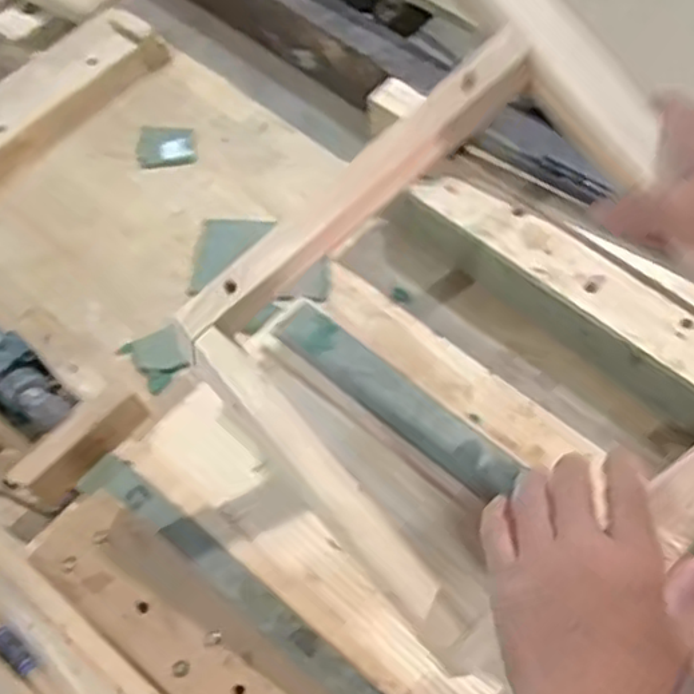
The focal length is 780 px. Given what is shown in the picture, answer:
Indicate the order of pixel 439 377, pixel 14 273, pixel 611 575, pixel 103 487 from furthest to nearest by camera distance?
pixel 14 273
pixel 439 377
pixel 103 487
pixel 611 575

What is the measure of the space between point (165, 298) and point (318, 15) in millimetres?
331

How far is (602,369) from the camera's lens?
2.357 ft

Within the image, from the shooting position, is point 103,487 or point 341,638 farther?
point 103,487

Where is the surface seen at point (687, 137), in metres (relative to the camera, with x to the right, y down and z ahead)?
(0.196, -0.116, 0.458)

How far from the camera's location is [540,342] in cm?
74.7

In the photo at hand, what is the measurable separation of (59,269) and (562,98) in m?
0.545

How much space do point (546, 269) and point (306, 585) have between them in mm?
345

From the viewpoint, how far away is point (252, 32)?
0.980 meters

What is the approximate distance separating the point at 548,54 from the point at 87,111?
0.590 m

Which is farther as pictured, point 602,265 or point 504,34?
point 602,265

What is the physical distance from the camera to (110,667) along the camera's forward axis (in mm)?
544

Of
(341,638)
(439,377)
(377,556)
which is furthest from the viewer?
(439,377)

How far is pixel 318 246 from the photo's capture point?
517 mm

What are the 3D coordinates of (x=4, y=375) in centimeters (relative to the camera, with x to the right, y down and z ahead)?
(-28.8, 3.0, 69.8)

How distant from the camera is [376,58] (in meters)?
0.851

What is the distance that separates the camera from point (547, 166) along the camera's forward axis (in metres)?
0.729

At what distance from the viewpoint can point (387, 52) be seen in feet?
2.791

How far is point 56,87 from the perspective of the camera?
933 millimetres

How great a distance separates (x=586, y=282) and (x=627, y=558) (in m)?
0.368

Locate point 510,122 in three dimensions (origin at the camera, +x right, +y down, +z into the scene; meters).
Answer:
(0.163, -0.212, 0.802)

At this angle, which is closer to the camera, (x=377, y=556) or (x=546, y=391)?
(x=377, y=556)

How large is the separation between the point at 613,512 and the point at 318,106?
0.664 metres
